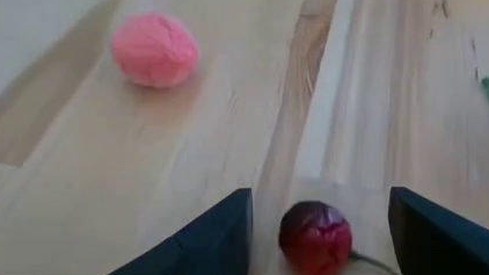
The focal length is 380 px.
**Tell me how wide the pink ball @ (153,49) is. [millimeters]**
30 mm

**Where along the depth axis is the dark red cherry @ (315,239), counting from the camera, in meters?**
0.10 m

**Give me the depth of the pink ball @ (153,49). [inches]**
5 in

